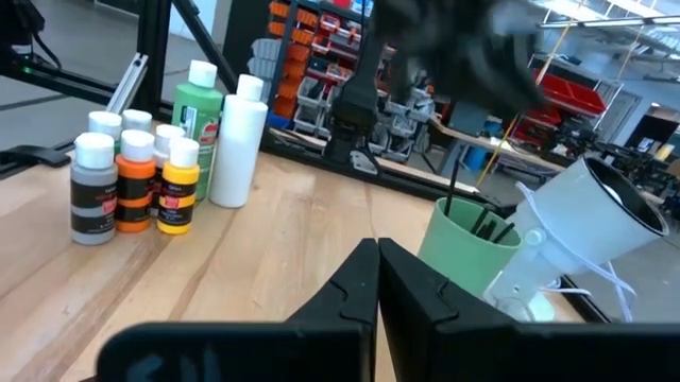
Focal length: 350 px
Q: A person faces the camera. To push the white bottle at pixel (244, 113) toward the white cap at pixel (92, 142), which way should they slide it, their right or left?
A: right
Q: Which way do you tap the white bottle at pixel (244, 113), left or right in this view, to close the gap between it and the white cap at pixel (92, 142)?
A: left
